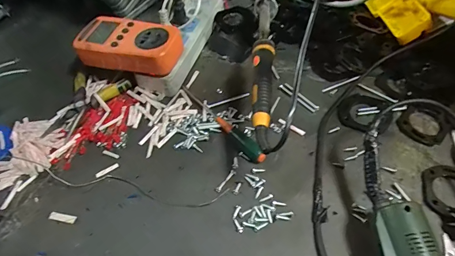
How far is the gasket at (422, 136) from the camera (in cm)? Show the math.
Edge pixels: (402, 112), (442, 141)
Physical size parallel to the image plane ≈ 5.7 cm
Apparent size = √((442 - 402)² + (141 - 112)²) = 49 px
Focal length ≈ 320 px
Distance from the camera = focal length · physical size / apparent size = 320 · 5.7 / 49 = 37.2 cm
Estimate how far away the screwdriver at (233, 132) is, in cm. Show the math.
Edge pixels: (184, 86), (256, 163)
Physical size parallel to the image plane ≈ 12.7 cm
Apparent size = √((256 - 184)² + (163 - 86)²) = 105 px
Distance from the camera = focal length · physical size / apparent size = 320 · 12.7 / 105 = 38.7 cm
